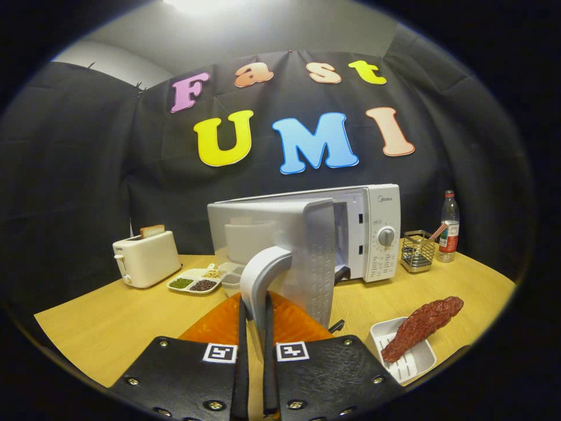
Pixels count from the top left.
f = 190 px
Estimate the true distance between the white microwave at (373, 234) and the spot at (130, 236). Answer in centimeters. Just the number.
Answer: 109.0
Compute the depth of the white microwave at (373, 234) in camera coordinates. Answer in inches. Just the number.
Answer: 13.4
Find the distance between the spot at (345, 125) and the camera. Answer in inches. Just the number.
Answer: 29.8
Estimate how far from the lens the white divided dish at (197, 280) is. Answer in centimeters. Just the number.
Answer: 45.9
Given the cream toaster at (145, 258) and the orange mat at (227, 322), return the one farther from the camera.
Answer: cream toaster
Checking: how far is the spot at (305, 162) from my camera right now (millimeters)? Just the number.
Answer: 791
